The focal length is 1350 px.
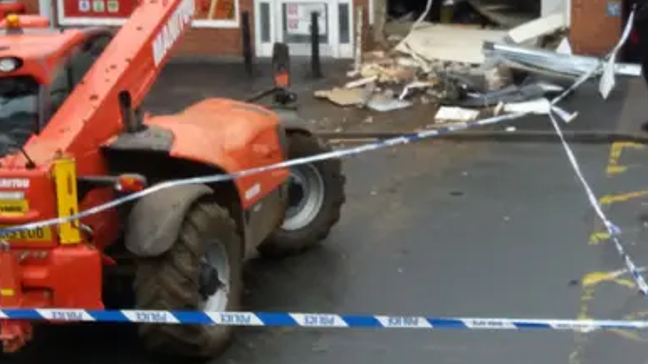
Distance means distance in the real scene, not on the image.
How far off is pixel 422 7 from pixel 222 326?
13.4 m

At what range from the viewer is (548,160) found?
14.4 metres

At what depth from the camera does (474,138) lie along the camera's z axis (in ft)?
50.5

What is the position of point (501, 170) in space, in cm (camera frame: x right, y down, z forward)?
(184, -12, 1402)

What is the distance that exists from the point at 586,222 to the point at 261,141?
11.4 feet

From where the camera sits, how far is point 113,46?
9549mm

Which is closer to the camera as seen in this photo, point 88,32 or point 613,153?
point 88,32

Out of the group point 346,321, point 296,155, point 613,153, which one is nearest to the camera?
point 346,321

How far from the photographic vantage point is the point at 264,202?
10165mm

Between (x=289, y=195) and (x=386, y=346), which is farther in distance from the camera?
(x=289, y=195)

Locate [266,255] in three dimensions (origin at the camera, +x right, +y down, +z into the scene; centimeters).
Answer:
(-48, 61, 1121)

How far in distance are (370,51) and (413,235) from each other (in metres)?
8.14

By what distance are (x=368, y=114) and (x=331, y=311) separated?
22.5 ft

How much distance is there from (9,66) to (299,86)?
9595 mm

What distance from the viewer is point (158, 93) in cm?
1811

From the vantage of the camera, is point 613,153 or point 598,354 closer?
point 598,354

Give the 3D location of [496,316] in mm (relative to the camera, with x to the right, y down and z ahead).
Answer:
(1244, 970, 9770)

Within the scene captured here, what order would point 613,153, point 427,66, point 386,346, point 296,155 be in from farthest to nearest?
1. point 427,66
2. point 613,153
3. point 296,155
4. point 386,346

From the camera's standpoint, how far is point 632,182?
43.8 ft

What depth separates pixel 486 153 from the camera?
14759 millimetres

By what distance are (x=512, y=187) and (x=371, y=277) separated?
310 cm

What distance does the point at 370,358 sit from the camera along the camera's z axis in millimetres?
9103

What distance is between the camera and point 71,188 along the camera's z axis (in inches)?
327
